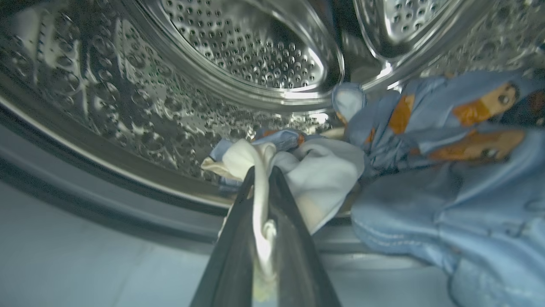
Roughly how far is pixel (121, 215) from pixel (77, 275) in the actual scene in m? 0.035 m
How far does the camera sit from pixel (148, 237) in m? 0.127 m
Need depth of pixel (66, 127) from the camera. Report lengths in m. 0.127 m
